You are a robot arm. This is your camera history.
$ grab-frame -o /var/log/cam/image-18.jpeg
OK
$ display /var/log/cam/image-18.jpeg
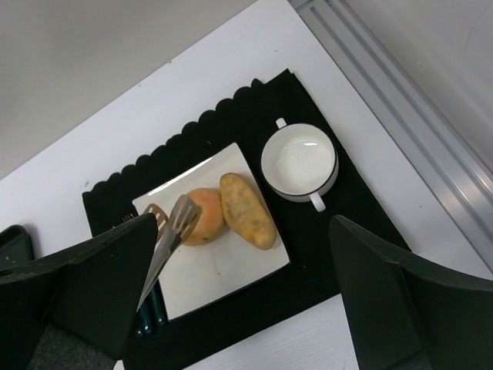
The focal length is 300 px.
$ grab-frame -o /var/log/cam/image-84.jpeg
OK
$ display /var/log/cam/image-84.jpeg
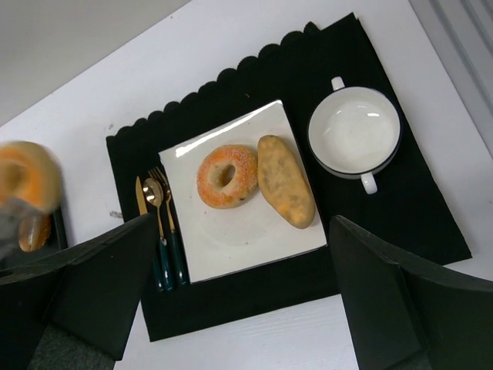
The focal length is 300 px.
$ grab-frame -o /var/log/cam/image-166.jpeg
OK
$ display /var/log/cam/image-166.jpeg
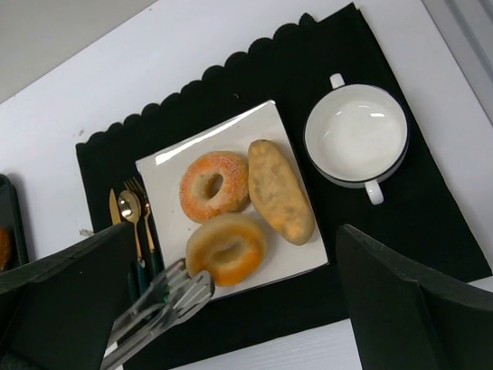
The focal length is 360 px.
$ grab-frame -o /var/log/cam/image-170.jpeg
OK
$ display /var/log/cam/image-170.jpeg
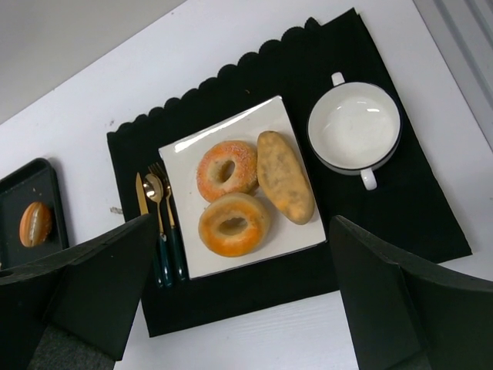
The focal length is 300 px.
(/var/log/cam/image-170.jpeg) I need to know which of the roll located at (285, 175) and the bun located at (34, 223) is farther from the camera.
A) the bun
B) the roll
A
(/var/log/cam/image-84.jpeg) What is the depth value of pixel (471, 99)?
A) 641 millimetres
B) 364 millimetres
B
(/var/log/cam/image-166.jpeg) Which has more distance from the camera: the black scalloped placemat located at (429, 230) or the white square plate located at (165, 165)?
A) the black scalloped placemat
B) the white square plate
B
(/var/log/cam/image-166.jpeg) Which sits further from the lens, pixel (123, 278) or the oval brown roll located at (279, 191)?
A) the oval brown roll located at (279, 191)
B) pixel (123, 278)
A
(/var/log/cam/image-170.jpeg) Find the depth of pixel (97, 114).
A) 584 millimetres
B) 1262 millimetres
A
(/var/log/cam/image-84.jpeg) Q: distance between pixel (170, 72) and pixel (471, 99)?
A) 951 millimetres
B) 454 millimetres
B
